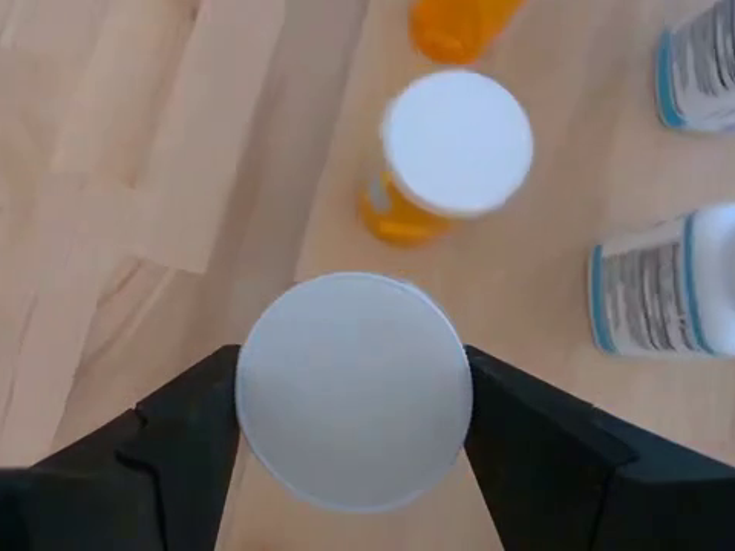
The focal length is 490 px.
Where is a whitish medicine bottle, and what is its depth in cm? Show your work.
Pixel: (692, 277)
Edges: (693, 213), (693, 355)
Size in the image = 355 - 213 = 142 px
Physical size ≈ 4.8 cm
Depth = focal length · physical size / size in the image = 490 · 4.8 / 142 = 16.6 cm
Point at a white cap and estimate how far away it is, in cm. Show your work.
Pixel: (356, 383)
Edges: (353, 273), (353, 510)
Size in the image = 510 - 273 = 237 px
Physical size ≈ 4.6 cm
Depth = focal length · physical size / size in the image = 490 · 4.6 / 237 = 9.5 cm
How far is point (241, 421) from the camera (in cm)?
9.5
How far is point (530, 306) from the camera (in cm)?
21.1
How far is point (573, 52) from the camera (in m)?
0.233
